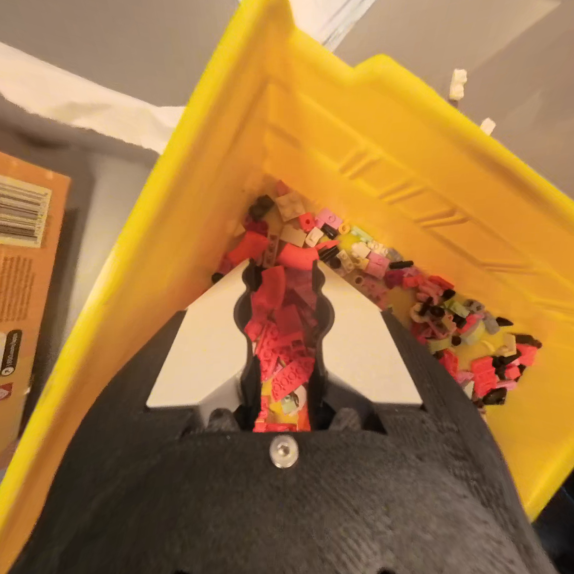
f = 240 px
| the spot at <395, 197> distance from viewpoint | 11.3 centimetres. |
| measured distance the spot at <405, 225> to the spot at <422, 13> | 14.5 centimetres. |
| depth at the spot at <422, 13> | 15.5 centimetres. |
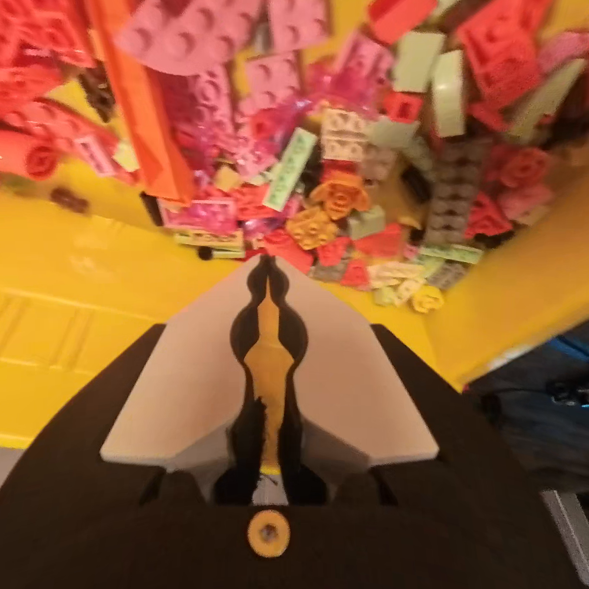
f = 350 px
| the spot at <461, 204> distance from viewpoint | 14.8 centimetres. |
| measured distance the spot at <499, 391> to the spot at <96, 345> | 218.2 centimetres. |
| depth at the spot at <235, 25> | 10.0 centimetres. |
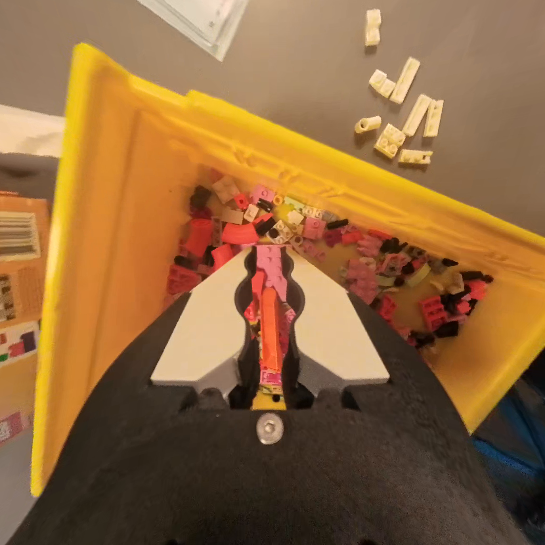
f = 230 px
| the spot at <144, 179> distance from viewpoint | 11.6 centimetres. |
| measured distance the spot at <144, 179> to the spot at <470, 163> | 22.7 centimetres. |
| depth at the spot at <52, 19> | 14.5 centimetres. |
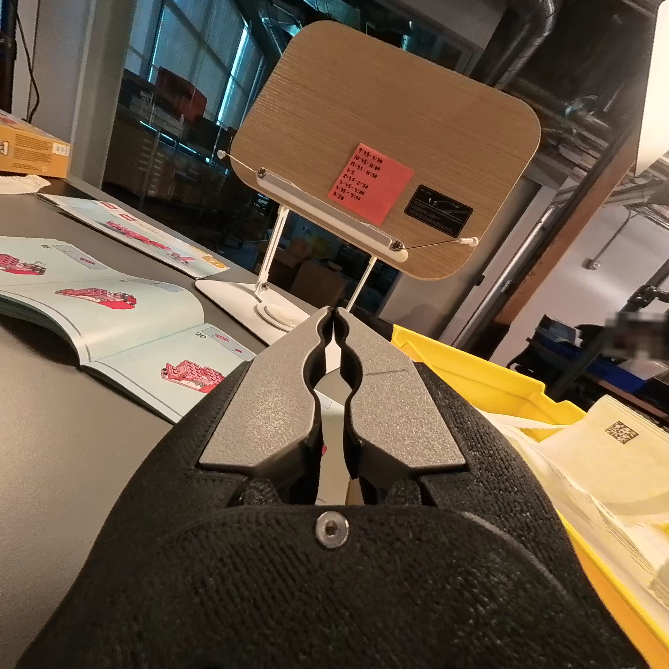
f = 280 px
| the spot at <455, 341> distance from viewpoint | 402.9 centimetres. |
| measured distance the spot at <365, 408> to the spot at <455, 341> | 431.5 centimetres. |
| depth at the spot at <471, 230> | 32.6 centimetres. |
